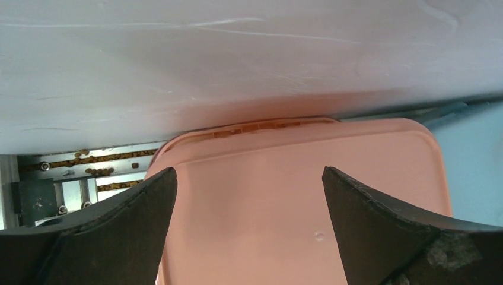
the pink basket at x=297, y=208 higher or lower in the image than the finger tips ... Lower.
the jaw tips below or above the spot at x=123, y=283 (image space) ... Above.
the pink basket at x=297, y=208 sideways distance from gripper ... Right by 3.4 cm.
